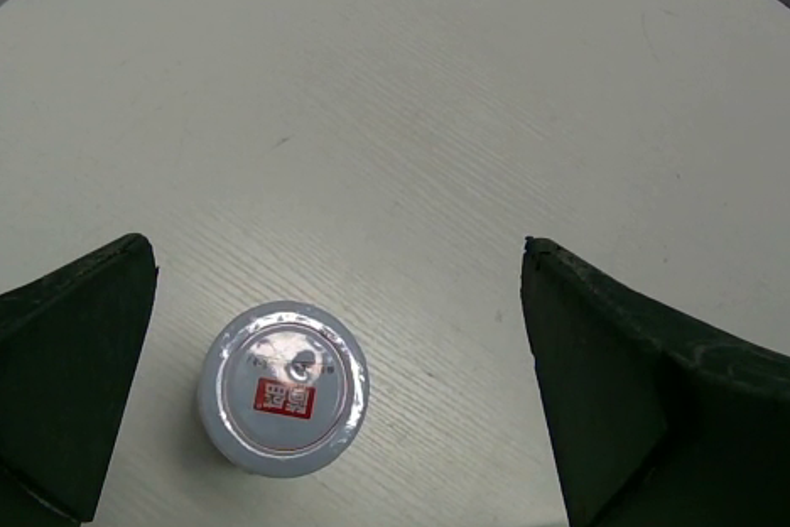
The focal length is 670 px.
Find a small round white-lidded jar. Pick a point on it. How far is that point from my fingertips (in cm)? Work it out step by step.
Where the fingertips would meet: at (334, 251), depth ≈ 14.9 cm
Small round white-lidded jar: at (282, 385), depth ≈ 23.4 cm
Forward = object depth - fingertip depth = 23.4 - 14.9 = 8.5 cm
Right of the fingertips ≈ -2.1 cm
Down from the fingertips ≈ 5.7 cm
Straight-line distance = √(forward² + right² + down²) = √(8.5² + (-2.1)² + 5.7²) = 10.4 cm
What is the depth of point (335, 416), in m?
0.236
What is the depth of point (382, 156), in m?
0.384
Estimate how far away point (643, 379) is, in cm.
8.3
